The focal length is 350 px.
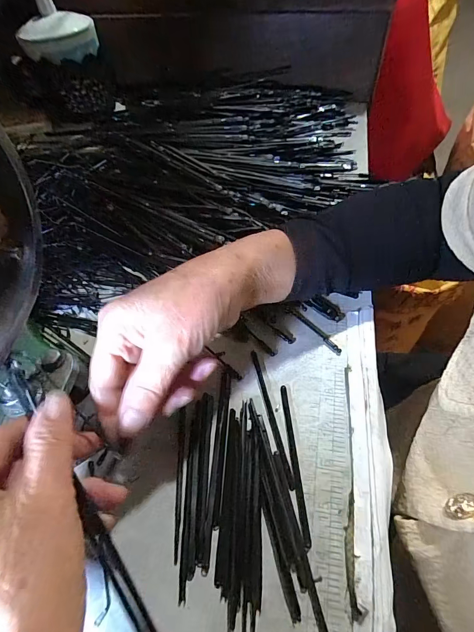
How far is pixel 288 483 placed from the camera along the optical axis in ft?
0.73

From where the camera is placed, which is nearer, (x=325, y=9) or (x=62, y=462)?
(x=62, y=462)

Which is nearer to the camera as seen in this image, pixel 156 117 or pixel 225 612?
pixel 225 612

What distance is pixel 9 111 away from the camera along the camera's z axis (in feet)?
1.51

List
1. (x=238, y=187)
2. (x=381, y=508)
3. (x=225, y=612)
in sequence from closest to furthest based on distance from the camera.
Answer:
(x=225, y=612), (x=381, y=508), (x=238, y=187)

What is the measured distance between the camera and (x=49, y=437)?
0.17 metres

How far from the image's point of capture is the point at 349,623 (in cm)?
18.3

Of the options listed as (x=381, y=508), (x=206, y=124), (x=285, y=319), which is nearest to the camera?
(x=381, y=508)

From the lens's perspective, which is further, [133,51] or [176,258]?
[133,51]

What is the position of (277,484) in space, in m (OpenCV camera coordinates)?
(0.026, 0.108, 0.224)

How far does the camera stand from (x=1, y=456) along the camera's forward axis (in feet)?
0.54

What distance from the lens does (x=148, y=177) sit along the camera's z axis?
14.58 inches

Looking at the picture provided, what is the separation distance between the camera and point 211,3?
0.45 m

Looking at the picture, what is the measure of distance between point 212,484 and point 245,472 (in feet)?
0.08

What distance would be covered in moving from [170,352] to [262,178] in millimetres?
251

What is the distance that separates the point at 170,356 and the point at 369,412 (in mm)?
147

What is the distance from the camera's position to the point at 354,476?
218mm

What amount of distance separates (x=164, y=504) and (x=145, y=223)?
234mm

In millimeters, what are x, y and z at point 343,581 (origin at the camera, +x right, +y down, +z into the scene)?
(59, 149, 194)

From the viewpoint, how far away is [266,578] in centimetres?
19.7

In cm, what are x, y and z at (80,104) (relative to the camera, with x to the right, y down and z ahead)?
(-21.1, -28.6, 47.8)

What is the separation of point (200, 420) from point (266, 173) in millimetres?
264
